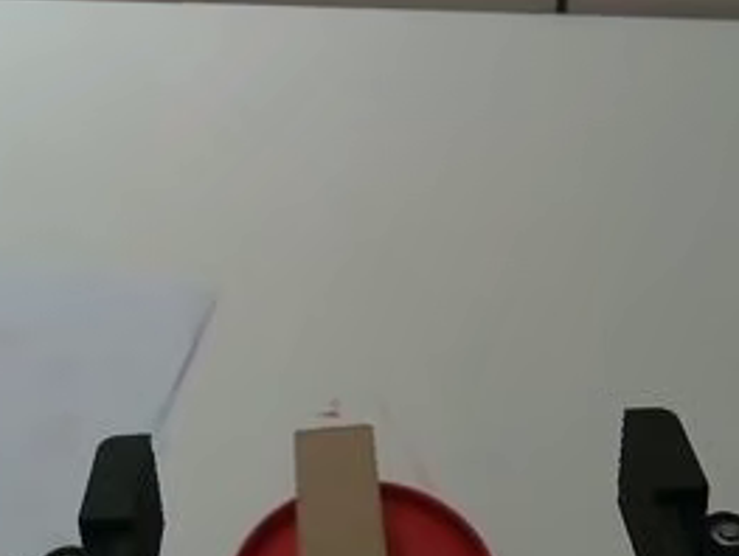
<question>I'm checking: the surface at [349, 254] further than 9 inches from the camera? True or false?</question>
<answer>True</answer>
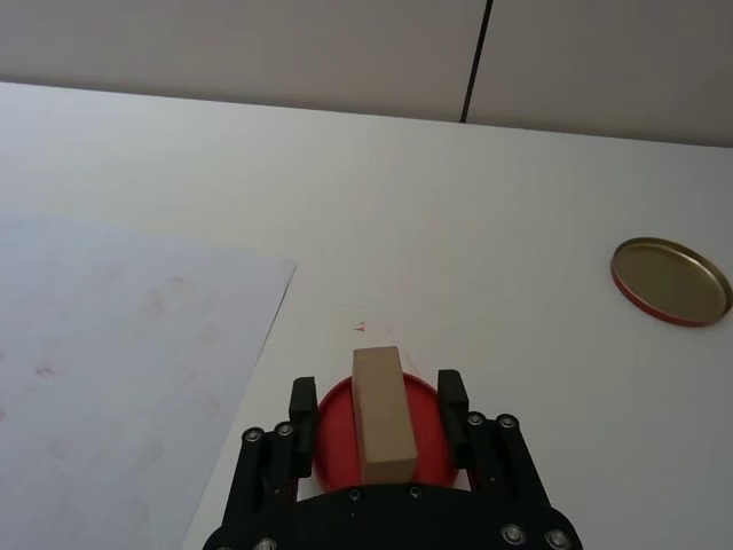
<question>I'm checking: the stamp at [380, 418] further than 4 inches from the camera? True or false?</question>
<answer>True</answer>
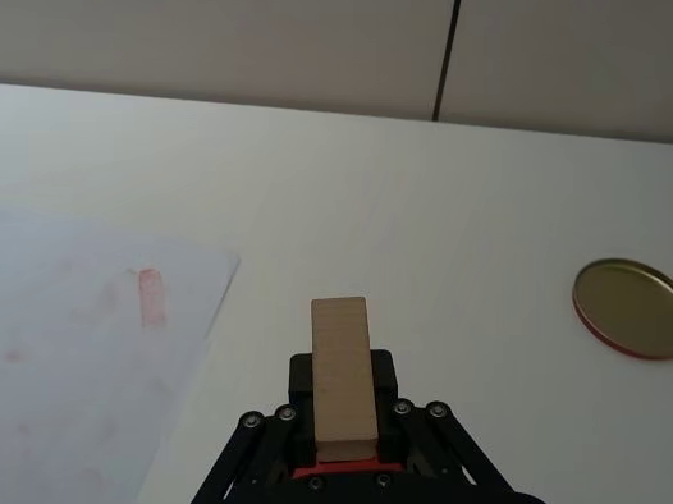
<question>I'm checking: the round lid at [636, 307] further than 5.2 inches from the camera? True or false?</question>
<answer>True</answer>
